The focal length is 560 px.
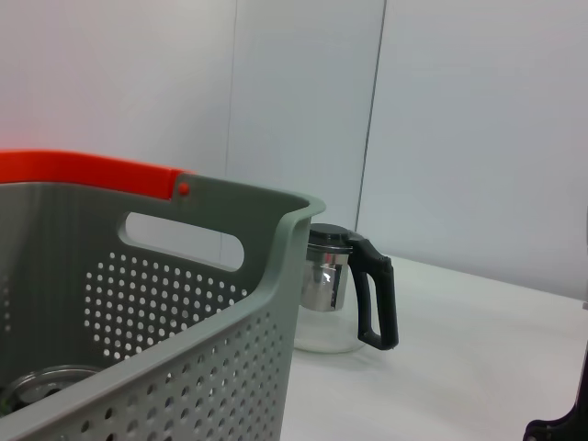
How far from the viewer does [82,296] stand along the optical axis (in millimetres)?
449

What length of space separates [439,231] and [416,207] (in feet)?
0.185

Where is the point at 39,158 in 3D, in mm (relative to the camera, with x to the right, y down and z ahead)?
(-189, -50, 428)

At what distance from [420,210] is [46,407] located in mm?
844

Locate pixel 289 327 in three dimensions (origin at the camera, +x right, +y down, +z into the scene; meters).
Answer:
(0.001, 0.061, 0.328)

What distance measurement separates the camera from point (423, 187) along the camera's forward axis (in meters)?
0.943

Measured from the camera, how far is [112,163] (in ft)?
1.403

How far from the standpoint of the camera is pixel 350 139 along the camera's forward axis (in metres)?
0.917

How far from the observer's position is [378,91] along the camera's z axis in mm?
944

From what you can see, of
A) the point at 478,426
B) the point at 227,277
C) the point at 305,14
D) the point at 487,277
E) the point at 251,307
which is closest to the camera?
the point at 251,307

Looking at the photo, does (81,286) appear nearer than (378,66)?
Yes

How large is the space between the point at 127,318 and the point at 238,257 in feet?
0.907

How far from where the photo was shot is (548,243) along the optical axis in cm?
87.2

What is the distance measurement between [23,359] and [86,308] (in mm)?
63

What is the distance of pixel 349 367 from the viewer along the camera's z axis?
555mm

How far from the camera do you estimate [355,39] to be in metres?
0.851

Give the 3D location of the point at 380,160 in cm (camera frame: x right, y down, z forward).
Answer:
(16.0, -11.1, 96.7)

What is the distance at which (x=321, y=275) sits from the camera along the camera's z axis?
565 millimetres

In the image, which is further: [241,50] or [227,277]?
[241,50]

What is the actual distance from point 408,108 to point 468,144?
0.113 meters

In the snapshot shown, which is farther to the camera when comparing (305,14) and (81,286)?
(305,14)

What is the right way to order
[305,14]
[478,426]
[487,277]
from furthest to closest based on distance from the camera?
[487,277]
[305,14]
[478,426]

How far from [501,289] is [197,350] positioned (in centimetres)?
72.0
